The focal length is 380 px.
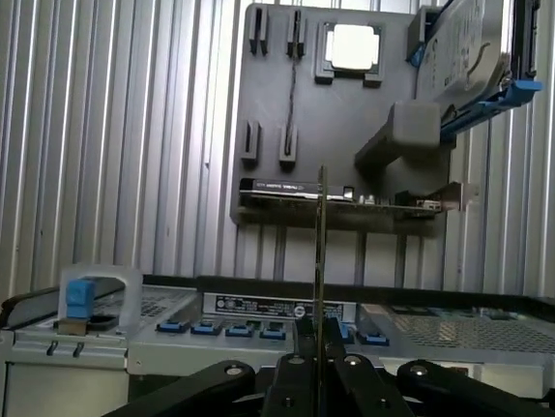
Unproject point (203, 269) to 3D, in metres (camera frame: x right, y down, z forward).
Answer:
(-0.072, 0.060, 0.372)

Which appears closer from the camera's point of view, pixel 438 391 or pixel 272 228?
pixel 438 391

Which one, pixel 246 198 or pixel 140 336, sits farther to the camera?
pixel 246 198

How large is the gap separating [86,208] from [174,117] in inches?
4.90

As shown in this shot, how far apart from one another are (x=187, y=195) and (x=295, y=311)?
0.153 meters

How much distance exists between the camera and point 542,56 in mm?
380

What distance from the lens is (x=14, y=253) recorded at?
0.374 m

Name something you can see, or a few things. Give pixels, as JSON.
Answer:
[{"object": "ram", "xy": [319, 246]}]

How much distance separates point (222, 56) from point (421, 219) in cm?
25.1

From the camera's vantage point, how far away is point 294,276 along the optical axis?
370mm

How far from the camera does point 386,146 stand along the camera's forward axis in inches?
10.13

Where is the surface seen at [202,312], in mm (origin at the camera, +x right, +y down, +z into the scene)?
(-69, 97, 351)

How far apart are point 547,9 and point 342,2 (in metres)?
0.208

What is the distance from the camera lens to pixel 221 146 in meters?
0.379

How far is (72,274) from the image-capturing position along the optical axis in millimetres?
234

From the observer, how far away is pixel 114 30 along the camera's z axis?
387 mm

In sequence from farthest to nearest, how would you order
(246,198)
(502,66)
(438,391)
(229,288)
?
(229,288)
(246,198)
(502,66)
(438,391)

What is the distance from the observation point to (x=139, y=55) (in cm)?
38.5
